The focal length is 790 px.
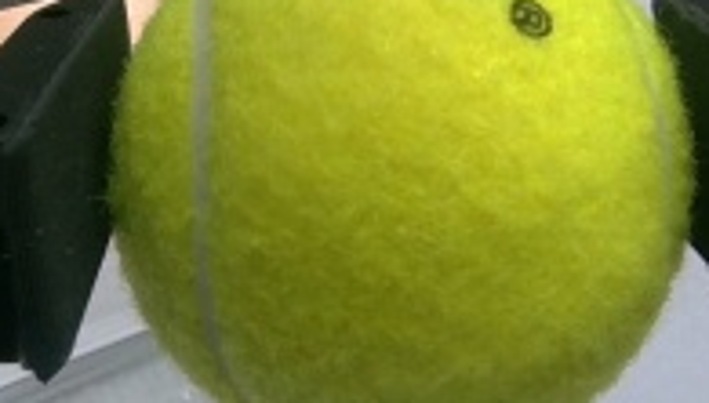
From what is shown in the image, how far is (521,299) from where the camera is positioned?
7.9 cm

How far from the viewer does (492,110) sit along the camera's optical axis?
76 millimetres

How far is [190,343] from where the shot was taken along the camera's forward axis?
0.089 metres

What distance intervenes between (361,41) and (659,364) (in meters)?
0.275

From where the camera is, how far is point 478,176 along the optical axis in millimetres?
76

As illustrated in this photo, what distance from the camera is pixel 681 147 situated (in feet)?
0.306

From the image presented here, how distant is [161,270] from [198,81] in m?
0.021

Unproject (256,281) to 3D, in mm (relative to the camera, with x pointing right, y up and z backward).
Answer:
(-10, -8, -81)

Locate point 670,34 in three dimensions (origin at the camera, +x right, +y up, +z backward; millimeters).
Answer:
(42, 22, -103)

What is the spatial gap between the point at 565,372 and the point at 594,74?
1.22 inches

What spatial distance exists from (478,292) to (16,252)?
4.6 centimetres

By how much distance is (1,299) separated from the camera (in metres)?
0.082

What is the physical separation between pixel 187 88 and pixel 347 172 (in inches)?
0.83

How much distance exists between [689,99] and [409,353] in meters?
0.051

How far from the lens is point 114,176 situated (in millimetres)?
95

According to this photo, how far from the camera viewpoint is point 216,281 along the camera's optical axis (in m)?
0.083

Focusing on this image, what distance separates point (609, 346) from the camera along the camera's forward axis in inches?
3.41

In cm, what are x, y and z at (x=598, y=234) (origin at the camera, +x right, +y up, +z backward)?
(2.5, -0.3, -8.1)
